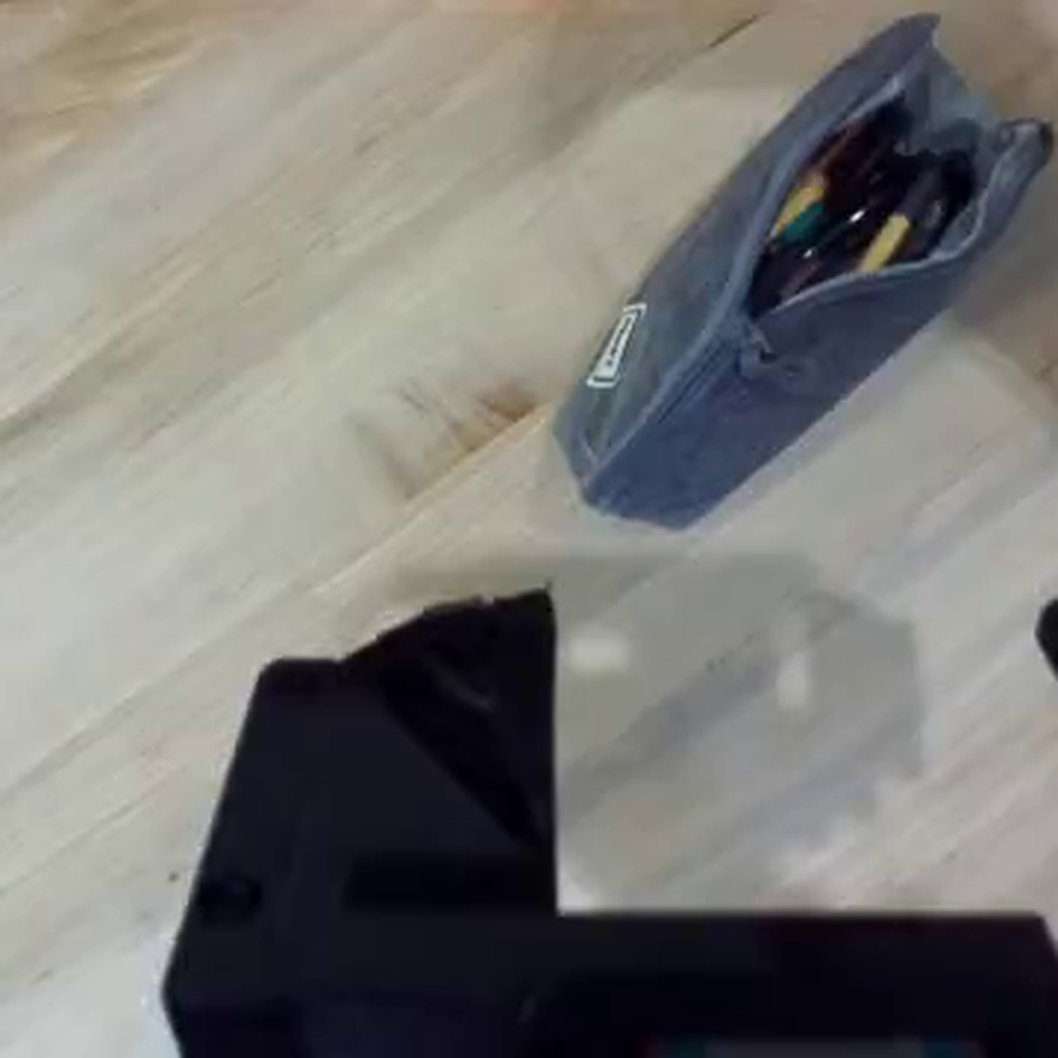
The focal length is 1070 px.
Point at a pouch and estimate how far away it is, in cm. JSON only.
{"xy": [712, 383], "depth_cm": 39.3}
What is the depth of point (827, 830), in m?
0.463
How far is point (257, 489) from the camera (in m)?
0.479
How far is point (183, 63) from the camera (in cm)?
49.7
